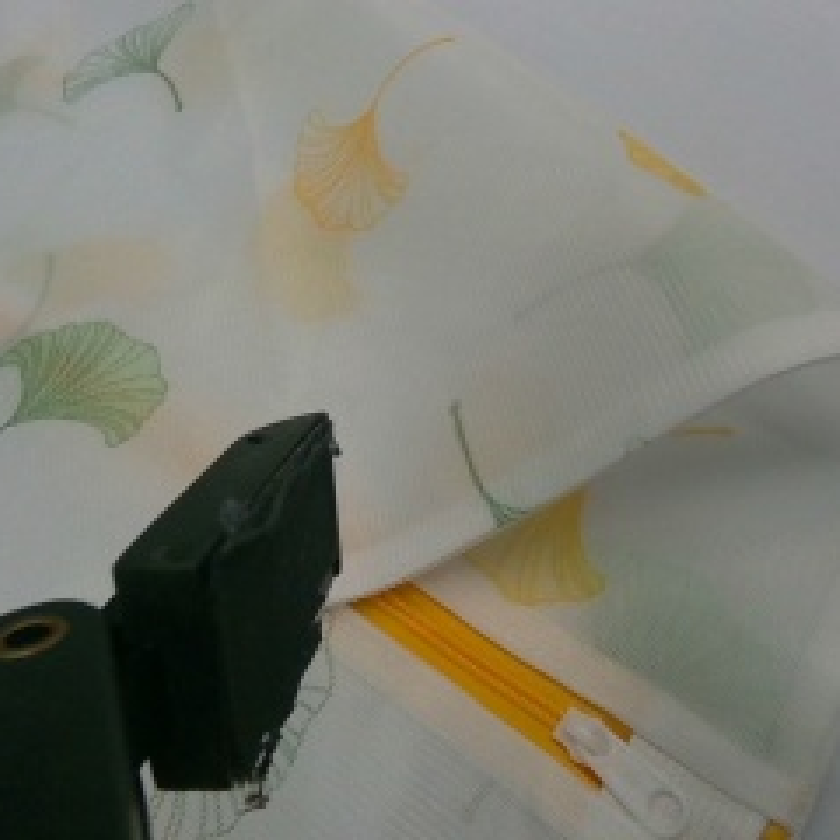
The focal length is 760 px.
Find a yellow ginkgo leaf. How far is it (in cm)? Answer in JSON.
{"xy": [533, 558], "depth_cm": 15.2}
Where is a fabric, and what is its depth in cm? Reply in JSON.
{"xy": [183, 222], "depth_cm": 21.9}
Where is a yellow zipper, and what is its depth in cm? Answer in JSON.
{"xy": [526, 698], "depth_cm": 13.8}
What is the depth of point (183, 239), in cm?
21.5
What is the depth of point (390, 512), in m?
0.16
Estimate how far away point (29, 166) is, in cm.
24.5
